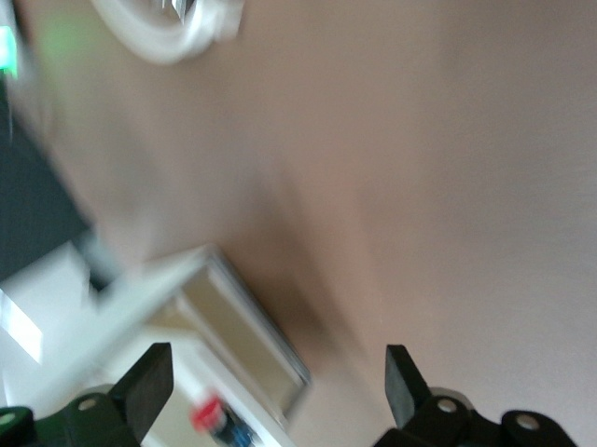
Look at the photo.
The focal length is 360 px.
Fingertips: closer than 200 mm to the drawer at (233, 335)?
a: Yes
b: No
b
